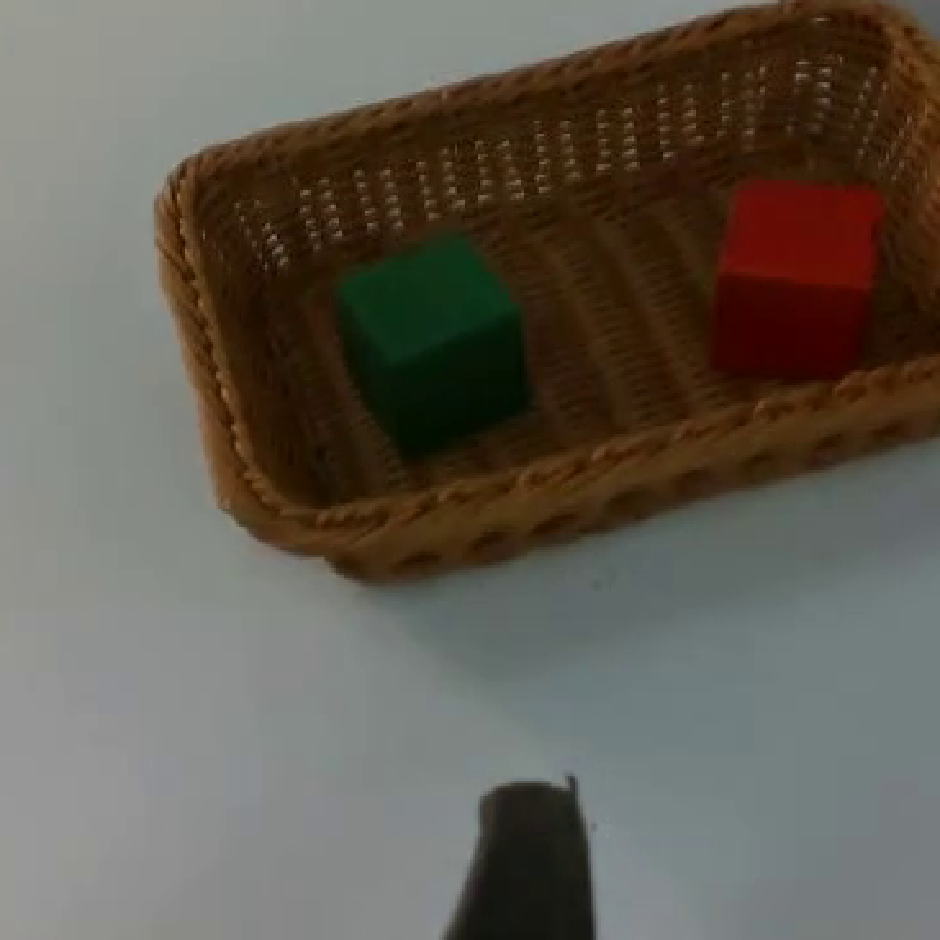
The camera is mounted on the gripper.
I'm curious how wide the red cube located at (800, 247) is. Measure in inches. Around 1.9 inches, I'd say.
